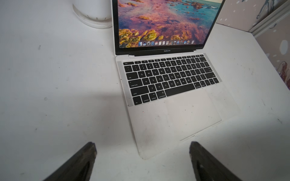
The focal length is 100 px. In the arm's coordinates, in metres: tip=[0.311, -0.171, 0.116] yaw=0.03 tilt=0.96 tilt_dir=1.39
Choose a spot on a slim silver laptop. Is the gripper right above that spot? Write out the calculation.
Slim silver laptop: at (180, 113)
Going straight down, the gripper lands at: (126, 144)
Offset right in the picture: about 0.120 m
Offset up in the picture: about 0.060 m
Picture right, in the arm's axes = (cos(yaw), sin(yaw)) = (cos(0.03), sin(0.03)) = (1.000, 0.030)
Picture up, in the arm's axes = (-sin(yaw), cos(yaw)) = (-0.030, 1.000)
Move = offset right * picture right + offset up * picture up = 0.120 * (1.000, 0.030) + 0.060 * (-0.030, 1.000) = (0.118, 0.064) m
New position = tip + move = (0.311, -0.171) + (0.118, 0.064) = (0.429, -0.107) m
Length of the move = sqrt(0.118^2 + 0.064^2) = 0.134 m
Lined up (within 0.02 m)? 0.134 >= 0.02, so no
